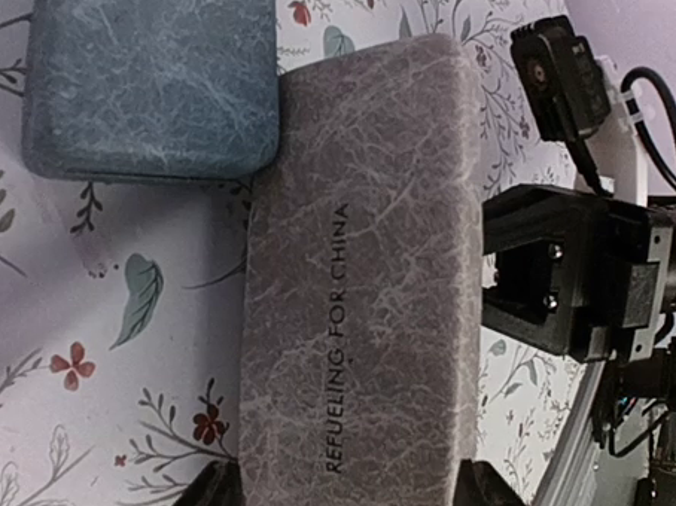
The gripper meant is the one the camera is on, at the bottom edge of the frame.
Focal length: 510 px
how much do i slide the jaws over and up or down so they're lined up on the blue-grey case at pixel 152,85
46 mm left and 70 mm up
What's the along-axis gap between the gripper tips and the blue-grey case at pixel 152,85?
49 mm
